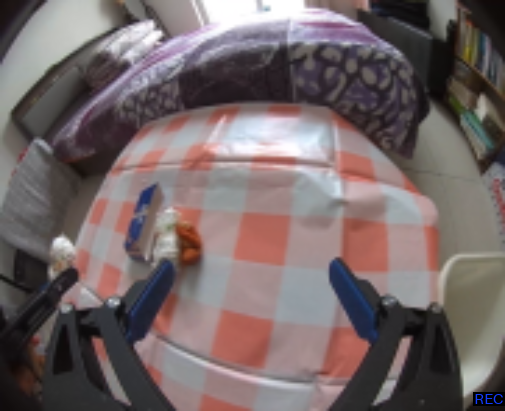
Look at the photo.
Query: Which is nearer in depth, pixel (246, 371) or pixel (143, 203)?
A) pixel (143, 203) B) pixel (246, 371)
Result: B
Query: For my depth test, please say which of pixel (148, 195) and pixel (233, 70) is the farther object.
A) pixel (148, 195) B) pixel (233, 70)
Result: B
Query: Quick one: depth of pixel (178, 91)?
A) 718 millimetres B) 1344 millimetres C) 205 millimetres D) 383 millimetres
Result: D
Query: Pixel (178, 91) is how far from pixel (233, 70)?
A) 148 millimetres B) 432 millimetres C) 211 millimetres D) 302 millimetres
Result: A
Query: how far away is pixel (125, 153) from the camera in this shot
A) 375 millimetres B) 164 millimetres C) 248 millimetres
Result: A
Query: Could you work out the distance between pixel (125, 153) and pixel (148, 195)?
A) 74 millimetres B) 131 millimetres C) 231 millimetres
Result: C
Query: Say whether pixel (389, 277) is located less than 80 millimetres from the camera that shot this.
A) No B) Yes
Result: A
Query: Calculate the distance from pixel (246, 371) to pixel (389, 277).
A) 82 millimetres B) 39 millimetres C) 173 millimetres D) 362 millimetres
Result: C
